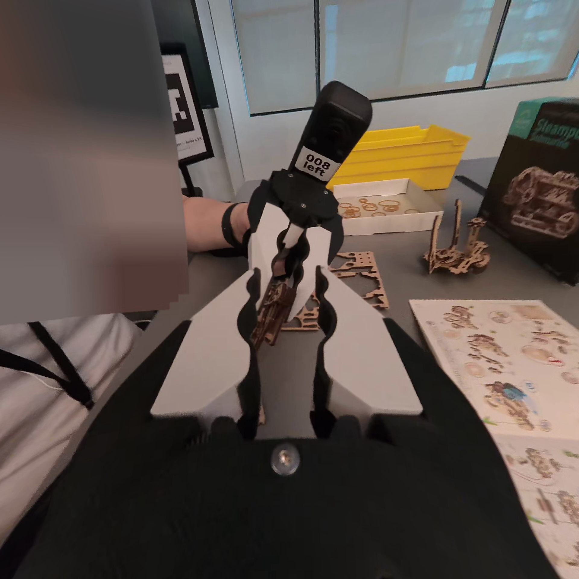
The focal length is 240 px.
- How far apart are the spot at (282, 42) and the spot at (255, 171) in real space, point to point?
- 3.6 ft
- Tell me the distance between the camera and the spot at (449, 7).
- 6.5 ft
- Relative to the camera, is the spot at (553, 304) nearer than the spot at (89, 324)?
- Yes
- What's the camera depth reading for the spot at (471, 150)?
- 8.2 ft
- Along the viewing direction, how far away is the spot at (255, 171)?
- 9.0 ft
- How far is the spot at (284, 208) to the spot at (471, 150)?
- 10.7 ft
